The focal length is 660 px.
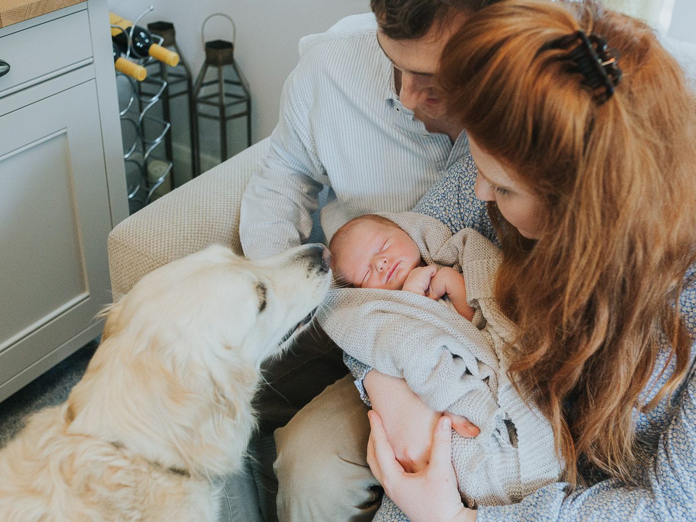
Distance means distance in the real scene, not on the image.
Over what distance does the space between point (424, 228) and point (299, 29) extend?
1152 millimetres

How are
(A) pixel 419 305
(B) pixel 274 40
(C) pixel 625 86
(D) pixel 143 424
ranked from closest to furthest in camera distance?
(C) pixel 625 86
(D) pixel 143 424
(A) pixel 419 305
(B) pixel 274 40

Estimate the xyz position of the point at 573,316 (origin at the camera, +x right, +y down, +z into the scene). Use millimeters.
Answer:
(291, 72, 861)

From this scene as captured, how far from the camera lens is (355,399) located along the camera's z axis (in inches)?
46.2

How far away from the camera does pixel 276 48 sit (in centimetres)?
218

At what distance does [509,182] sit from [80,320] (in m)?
1.42

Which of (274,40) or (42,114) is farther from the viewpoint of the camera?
(274,40)

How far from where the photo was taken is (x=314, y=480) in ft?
3.51

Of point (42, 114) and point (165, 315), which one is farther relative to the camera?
point (42, 114)

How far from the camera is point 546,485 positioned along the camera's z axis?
94 centimetres

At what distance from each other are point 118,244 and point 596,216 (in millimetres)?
906

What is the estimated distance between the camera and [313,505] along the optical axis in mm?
1077

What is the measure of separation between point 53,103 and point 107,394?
917 millimetres

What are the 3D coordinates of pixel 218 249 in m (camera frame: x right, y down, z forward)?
(-0.21, -0.02, 1.08)

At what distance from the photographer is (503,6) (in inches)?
30.9

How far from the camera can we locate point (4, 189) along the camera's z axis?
4.93 ft

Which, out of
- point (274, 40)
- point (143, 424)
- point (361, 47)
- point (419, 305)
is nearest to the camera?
point (143, 424)

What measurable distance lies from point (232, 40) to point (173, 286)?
1557mm

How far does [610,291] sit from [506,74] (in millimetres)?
301

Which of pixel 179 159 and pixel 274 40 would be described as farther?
pixel 179 159

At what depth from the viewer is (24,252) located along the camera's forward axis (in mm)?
1613

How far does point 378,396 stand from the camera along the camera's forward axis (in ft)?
3.45

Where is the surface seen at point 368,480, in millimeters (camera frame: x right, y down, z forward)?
(33, 360, 1085)
